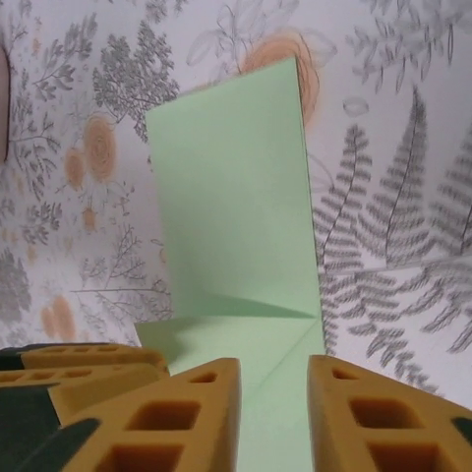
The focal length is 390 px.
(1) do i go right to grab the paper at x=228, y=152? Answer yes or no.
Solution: no
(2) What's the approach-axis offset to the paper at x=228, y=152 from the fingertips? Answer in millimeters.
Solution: 101 millimeters
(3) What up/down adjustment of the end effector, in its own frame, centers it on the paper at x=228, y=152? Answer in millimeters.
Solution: 29 millimeters up
